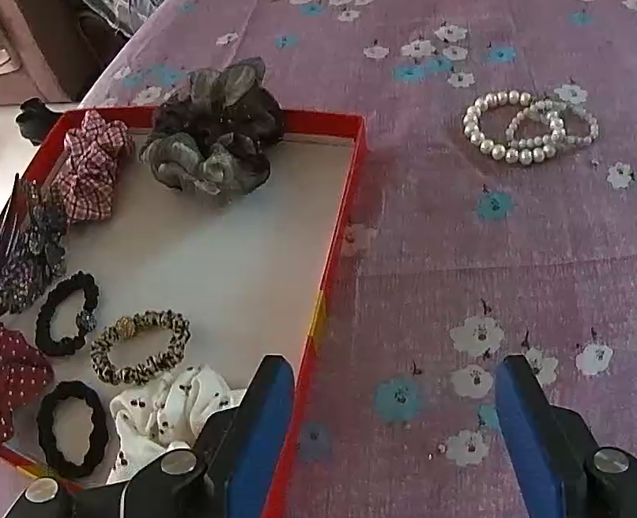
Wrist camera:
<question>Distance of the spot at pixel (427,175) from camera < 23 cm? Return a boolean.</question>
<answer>false</answer>
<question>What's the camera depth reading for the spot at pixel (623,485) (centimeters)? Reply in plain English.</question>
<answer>The depth of the spot at pixel (623,485) is 6.2 cm.</answer>
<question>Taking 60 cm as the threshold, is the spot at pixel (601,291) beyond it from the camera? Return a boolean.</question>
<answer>false</answer>
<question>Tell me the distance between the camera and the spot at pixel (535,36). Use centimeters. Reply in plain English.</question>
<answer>The camera sees the spot at pixel (535,36) at a depth of 35.6 cm.</answer>
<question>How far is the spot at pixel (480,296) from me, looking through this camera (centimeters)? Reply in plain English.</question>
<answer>In this image, the depth of the spot at pixel (480,296) is roughly 25.6 cm.</answer>
